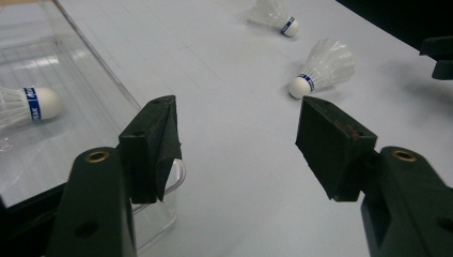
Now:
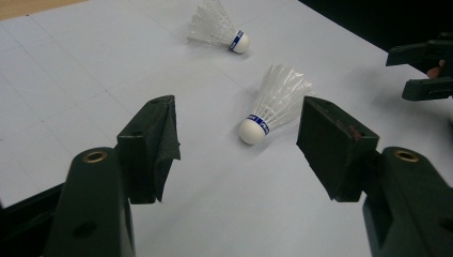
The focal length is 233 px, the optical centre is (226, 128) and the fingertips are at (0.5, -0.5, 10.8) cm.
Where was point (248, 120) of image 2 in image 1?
[298, 77]
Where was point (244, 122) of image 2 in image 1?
[294, 79]
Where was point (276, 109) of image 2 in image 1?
[321, 71]
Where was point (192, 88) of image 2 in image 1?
[251, 54]
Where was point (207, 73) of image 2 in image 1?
[263, 46]
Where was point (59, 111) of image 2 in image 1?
[155, 55]
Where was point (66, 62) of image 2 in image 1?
[158, 25]
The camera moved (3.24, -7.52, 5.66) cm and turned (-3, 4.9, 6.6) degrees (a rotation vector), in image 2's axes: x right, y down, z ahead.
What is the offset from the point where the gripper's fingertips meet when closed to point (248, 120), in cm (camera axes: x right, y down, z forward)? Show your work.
Same point in image 1: (298, 77)
Lens distortion: small
Corrected for the turn = (298, 77) rotated by (3, -4.9, -6.6) degrees = (271, 59)
Disparity in y = 59 - 120 = -61 px
Pixels from centre = 59 - 128 = -69 px
Depth = (focal length · move down - pixels from centre · move ahead) / disparity = (233 · (-7.52) - (-69) · 5.66) / (-61) = (-1752.16 - (-390.54)) / (-61) = -1361.62 / (-61) = 22.3 cm
Right of the camera = (x - centre x) · depth / focal length = (248 - 226) · 22.3 / 233 = 2.1 cm
Down from the camera = (y - centre y) · depth / focal length = (120 - 128) · 22.3 / 233 = -0.8 cm
From the fingertips = (right, down, depth) - fingertips = (2.1, -0.8, 22.3) - (0.5, -0.5, 10.8) = (1.6, -0.3, 11.5) cm
If I closed now, would that point be between the fingertips? no
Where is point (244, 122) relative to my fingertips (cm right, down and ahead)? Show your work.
Same point in image 1: (294, 79)
Lens distortion: small
Corrected for the turn = (294, 79) rotated by (3, -4.9, -6.6) degrees = (267, 61)
Disparity in y = 61 - 122 = -61 px
Pixels from centre = 61 - 128 = -67 px
Depth = (focal length · move down - pixels from centre · move ahead) / disparity = (233 · (-7.52) - (-67) · 5.66) / (-61) = (-1752.16 - (-379.22)) / (-61) = -1372.94 / (-61) = 22.5 cm
Right of the camera = (x - centre x) · depth / focal length = (244 - 226) · 22.5 / 233 = 1.7 cm
Down from the camera = (y - centre y) · depth / focal length = (122 - 128) · 22.5 / 233 = -0.6 cm
From the fingertips = (right, down, depth) - fingertips = (1.7, -0.6, 22.5) - (0.5, -0.5, 10.8) = (1.2, -0.1, 11.7) cm
If I closed now, would that point be between the fingertips? no
